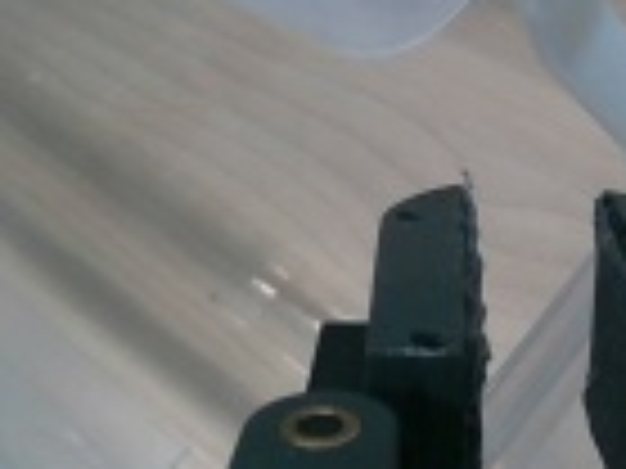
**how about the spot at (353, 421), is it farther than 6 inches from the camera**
No.

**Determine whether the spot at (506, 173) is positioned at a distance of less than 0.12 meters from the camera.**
No.

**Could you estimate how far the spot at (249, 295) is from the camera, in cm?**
25.5 centimeters.

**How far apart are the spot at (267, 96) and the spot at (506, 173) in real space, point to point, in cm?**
8.1 centimeters.

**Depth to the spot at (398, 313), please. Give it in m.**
0.082 meters.

